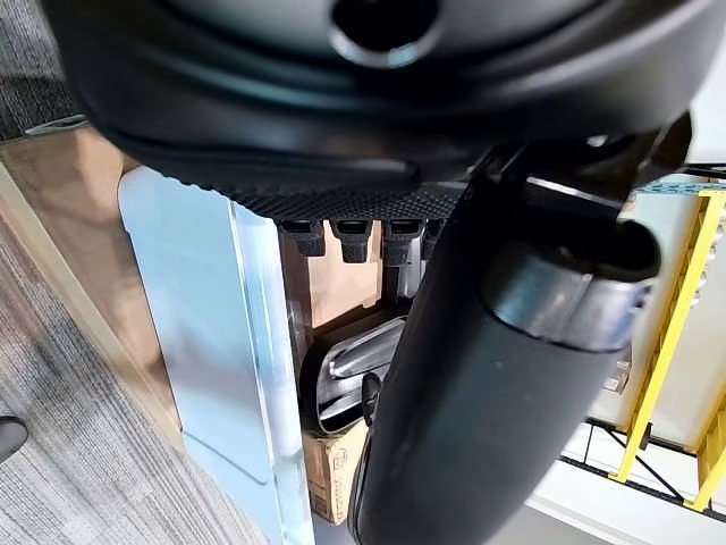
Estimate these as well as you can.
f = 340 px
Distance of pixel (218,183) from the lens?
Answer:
6.3 centimetres.
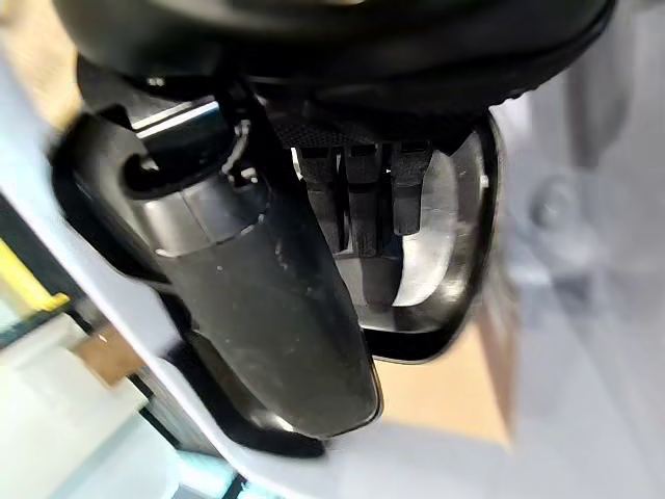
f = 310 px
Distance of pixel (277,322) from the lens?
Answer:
6.4 centimetres.
